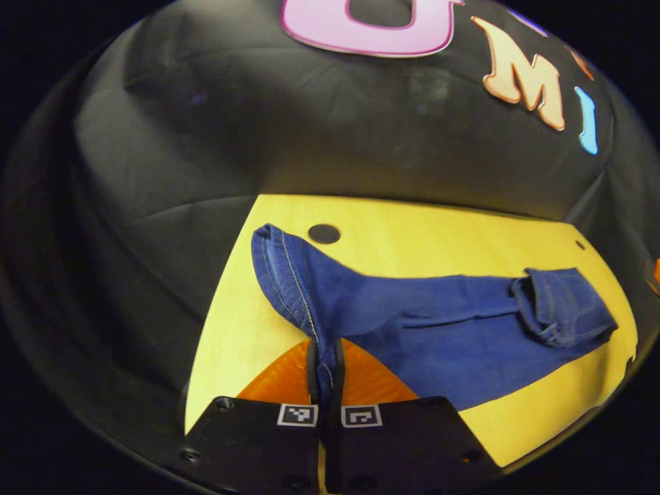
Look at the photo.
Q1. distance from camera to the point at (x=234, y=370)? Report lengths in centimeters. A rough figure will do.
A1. 19 centimeters.

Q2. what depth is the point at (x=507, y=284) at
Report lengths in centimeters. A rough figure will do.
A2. 28 centimeters.

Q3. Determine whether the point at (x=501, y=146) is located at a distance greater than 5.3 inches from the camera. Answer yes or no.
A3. Yes.

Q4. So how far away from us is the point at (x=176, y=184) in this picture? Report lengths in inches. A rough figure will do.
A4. 15 inches.

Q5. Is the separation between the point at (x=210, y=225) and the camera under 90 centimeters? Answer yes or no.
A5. Yes.

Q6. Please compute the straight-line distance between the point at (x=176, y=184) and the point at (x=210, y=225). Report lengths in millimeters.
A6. 134 millimeters.

